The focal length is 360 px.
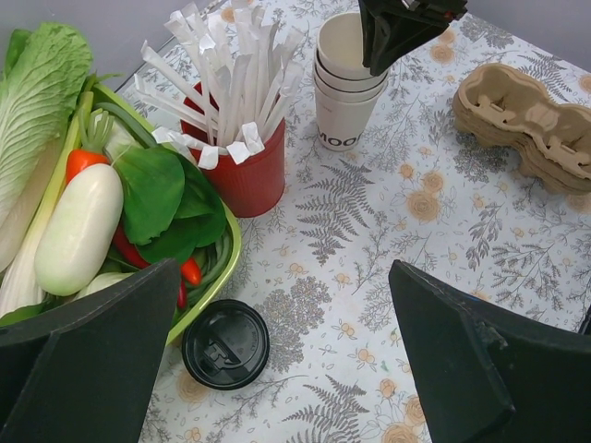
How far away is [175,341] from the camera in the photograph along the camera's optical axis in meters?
0.425

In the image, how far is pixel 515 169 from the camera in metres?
0.514

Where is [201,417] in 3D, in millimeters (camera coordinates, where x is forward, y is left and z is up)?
(399, 96, -214)

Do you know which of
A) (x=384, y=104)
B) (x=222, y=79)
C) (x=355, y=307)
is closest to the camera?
(x=222, y=79)

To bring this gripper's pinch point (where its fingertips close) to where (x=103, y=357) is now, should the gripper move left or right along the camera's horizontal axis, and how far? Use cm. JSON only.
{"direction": "left", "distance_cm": 4.5}

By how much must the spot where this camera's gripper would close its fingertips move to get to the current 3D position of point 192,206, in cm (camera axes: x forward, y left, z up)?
(21.2, 9.4, 3.7)

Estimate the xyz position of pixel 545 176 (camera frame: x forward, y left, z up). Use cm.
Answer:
(45.6, -32.7, 6.1)

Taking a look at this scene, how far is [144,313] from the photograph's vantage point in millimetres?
114

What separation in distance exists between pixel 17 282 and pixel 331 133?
38.7 centimetres

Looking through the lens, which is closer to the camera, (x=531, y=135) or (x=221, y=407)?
(x=221, y=407)

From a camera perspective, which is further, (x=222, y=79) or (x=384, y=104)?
(x=384, y=104)

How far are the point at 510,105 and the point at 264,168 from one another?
1.242 ft

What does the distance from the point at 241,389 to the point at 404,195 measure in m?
0.325

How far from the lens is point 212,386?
37.0 centimetres

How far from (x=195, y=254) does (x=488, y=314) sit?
35.3 centimetres

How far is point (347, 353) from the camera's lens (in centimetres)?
42.4

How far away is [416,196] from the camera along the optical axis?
49.7 centimetres

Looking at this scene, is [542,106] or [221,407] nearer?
[221,407]

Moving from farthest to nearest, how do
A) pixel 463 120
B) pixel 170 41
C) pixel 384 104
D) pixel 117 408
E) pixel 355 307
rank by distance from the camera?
pixel 170 41, pixel 384 104, pixel 463 120, pixel 355 307, pixel 117 408

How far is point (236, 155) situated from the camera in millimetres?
297

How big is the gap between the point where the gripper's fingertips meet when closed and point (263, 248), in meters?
0.321

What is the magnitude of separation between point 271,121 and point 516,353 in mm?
300

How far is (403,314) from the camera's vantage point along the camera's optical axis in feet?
0.441

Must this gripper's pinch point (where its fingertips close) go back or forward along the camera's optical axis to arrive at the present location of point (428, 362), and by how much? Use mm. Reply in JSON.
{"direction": "back", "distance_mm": 38}

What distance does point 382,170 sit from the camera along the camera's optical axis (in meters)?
0.510

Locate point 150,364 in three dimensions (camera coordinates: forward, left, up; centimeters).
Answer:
(12.0, 4.6, -4.6)

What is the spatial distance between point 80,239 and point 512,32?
741 millimetres
